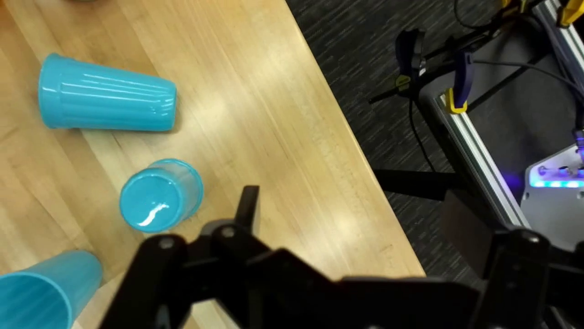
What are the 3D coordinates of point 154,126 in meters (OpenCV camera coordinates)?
(-0.148, -0.041, 0.361)

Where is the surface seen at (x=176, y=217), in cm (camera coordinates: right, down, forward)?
(-10.1, 4.6, 29.2)

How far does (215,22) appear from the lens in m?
0.42

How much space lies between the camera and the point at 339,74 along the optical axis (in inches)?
60.38

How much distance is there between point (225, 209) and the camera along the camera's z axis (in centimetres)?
41.7

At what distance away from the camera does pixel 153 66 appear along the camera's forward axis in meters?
0.41

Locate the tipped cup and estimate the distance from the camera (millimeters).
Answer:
(109, 93), 333 millimeters

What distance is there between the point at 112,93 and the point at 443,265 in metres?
1.68

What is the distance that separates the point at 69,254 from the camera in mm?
344

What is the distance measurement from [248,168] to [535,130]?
491 millimetres

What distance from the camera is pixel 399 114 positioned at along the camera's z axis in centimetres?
160.2

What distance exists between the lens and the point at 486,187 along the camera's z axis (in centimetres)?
55.1

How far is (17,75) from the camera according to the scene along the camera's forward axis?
0.38m

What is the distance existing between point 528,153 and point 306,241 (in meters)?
0.42

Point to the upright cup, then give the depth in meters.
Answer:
[68, 285], 0.278 meters

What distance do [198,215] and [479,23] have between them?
180.2 centimetres

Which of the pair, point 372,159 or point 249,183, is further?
point 372,159

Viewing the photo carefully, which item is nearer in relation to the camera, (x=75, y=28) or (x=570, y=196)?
(x=75, y=28)

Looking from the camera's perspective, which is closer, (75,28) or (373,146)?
(75,28)

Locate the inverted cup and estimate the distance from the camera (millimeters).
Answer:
(159, 196), 288 millimeters
